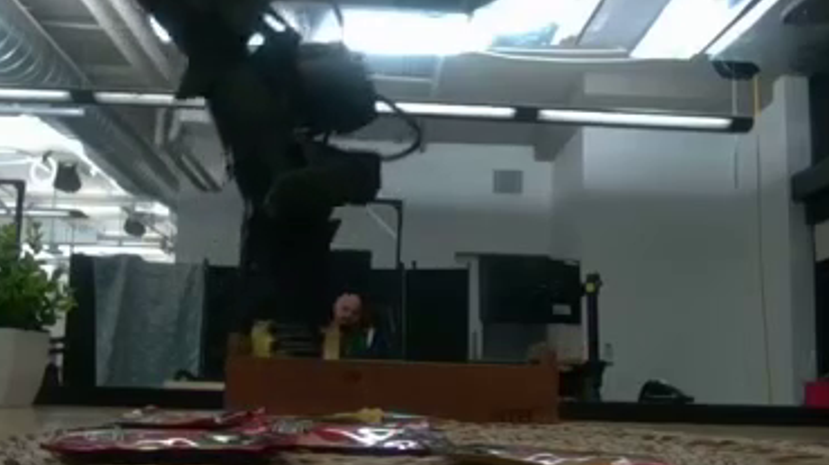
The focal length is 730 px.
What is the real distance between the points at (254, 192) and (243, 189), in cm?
1.3
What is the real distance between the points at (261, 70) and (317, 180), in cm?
13.3
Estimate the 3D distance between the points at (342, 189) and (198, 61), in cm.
16.8
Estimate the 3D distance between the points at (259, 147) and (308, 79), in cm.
7.4
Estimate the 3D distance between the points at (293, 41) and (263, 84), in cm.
4.0
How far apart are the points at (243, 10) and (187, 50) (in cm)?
6.6
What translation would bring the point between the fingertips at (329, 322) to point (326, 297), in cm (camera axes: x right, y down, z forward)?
-0.1, -1.9, -0.6
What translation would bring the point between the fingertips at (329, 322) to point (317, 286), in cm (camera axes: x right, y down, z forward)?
-0.8, -2.7, -1.0
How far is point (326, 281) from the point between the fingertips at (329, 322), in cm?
3.2
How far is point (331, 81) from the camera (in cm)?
58.2
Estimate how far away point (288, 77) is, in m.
0.580
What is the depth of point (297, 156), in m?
0.556
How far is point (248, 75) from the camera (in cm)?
55.0
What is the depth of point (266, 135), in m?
0.546
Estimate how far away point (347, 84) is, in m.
0.590
